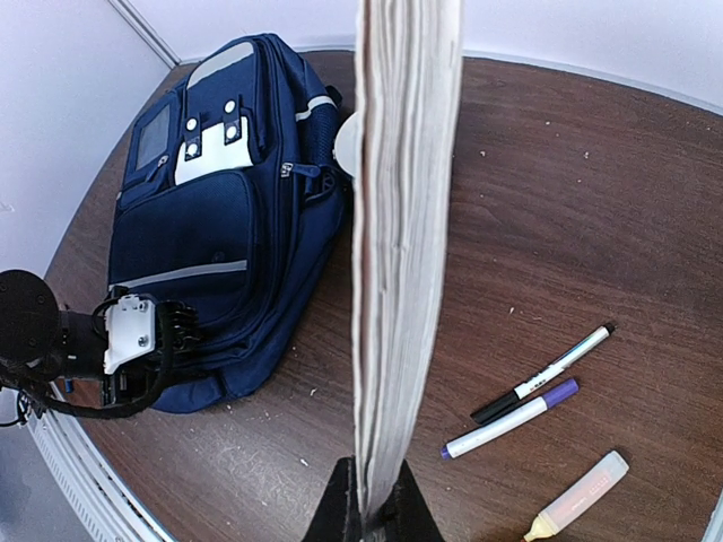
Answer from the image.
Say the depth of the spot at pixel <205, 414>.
374 millimetres.
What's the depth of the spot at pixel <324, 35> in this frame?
553 millimetres.
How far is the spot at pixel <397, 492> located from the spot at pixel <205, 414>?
371 millimetres.
